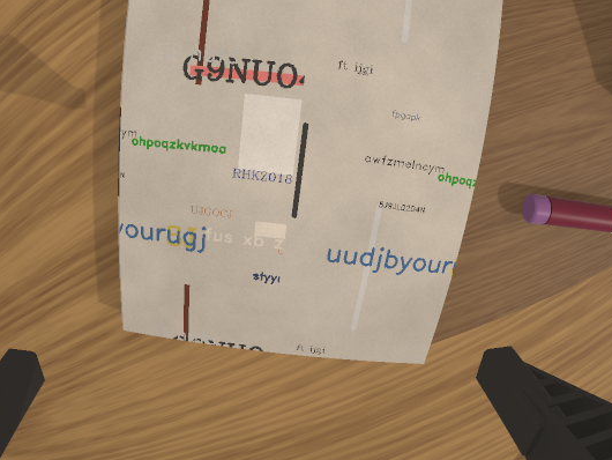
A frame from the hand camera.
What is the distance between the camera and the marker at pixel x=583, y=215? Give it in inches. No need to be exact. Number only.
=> 7
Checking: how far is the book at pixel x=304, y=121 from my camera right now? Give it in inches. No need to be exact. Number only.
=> 6
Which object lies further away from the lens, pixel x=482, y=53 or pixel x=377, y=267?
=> pixel x=377, y=267
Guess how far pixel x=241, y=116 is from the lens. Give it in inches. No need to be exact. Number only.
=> 6
